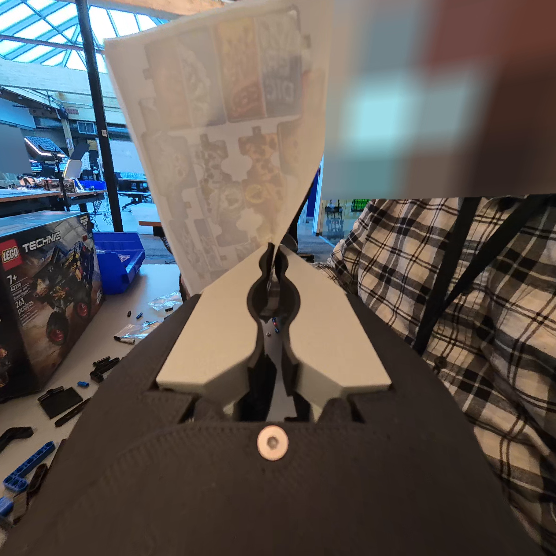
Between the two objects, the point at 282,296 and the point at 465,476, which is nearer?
the point at 465,476

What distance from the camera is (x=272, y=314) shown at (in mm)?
309

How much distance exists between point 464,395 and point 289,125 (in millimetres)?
304

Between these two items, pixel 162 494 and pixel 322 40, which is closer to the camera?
pixel 162 494

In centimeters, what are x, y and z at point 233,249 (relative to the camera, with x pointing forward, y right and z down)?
(13.4, -2.5, -1.6)

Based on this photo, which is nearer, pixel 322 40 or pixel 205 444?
pixel 205 444

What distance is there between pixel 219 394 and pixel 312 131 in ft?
0.334

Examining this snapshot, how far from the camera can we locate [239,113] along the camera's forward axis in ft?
0.316

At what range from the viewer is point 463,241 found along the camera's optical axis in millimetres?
257

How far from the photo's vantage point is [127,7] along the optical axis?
118.21 inches

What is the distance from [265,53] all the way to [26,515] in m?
0.135

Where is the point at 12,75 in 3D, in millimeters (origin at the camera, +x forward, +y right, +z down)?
(4522, -5092, -3868)

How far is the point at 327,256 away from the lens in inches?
136.15

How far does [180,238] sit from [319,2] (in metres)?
0.108

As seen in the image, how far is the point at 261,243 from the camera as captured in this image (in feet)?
0.432

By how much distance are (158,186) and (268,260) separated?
0.205 feet

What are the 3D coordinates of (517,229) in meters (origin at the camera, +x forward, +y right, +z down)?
(0.223, 0.213, -0.044)

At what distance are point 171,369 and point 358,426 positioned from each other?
0.160 ft

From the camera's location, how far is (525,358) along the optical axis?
218 mm

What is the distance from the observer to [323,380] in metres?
0.066

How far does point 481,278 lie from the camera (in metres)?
0.254
